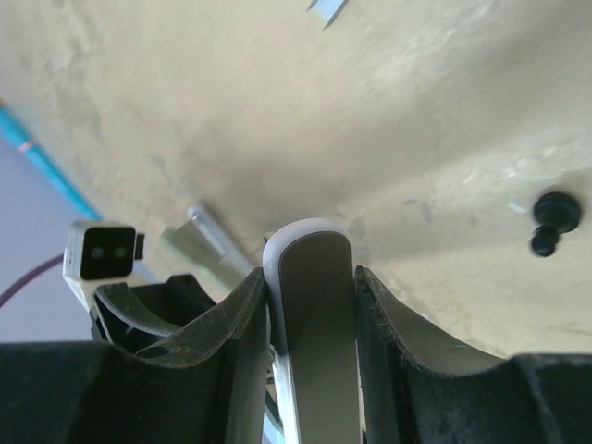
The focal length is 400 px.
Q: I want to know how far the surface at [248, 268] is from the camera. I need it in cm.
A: 43.9cm
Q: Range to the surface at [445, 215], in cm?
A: 23.1cm
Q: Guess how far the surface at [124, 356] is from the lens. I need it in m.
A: 0.041m
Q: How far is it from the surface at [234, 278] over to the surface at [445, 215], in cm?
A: 25.6cm
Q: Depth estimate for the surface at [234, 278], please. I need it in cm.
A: 42.7cm
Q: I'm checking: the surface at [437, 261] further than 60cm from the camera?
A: Nope
